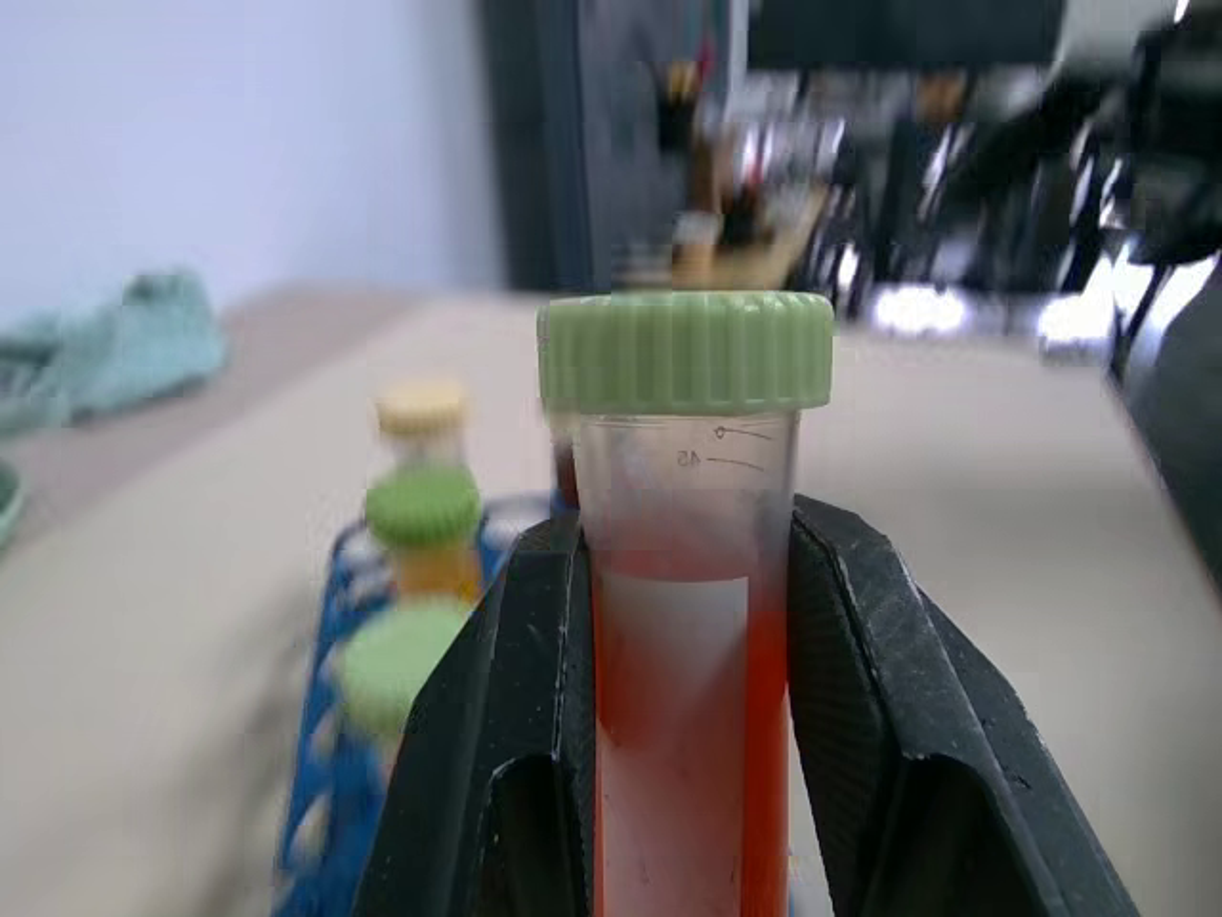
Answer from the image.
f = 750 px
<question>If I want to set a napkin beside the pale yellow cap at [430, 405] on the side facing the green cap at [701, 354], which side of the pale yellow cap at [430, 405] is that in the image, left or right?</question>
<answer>Right.</answer>
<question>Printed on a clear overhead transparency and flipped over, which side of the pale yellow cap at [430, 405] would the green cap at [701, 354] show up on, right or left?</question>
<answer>Left.</answer>
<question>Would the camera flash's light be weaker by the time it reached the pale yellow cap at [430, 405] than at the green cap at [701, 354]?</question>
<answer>Yes.</answer>
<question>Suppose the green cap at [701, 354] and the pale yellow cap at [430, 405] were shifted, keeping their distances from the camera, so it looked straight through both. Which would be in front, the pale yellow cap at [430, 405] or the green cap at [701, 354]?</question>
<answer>The green cap.</answer>
